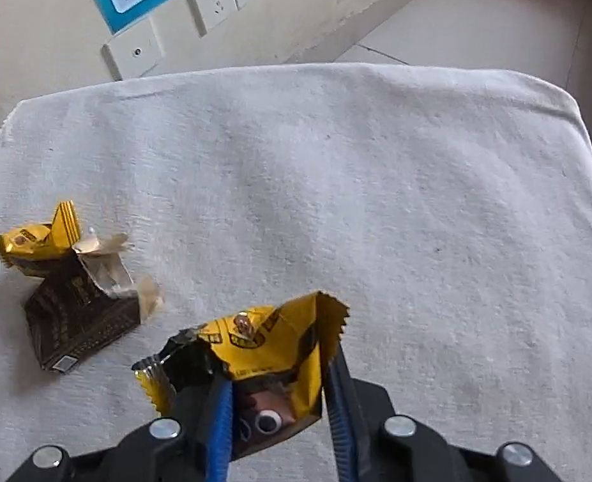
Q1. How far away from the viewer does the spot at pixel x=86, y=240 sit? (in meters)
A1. about 0.198 meters

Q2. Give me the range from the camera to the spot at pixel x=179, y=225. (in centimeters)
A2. about 23.5 centimeters

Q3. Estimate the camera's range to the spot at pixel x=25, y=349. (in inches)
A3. about 7.9 inches

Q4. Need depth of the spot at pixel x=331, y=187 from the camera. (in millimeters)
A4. about 237 millimeters

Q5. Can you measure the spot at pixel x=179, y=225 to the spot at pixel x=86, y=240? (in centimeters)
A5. about 5.9 centimeters

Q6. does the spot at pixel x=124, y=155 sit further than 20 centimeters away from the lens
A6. yes

